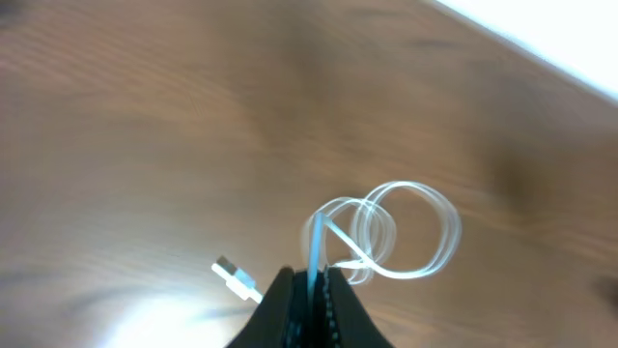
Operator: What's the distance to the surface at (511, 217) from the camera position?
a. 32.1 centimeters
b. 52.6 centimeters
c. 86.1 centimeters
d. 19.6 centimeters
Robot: b.
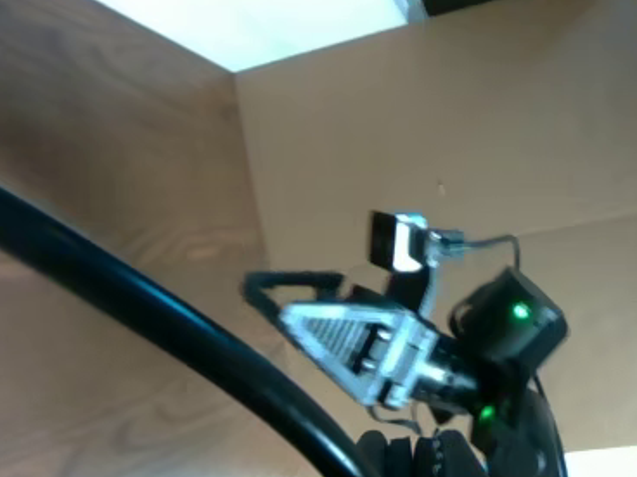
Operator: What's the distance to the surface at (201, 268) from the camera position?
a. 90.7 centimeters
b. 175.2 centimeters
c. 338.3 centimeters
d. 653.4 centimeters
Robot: a.
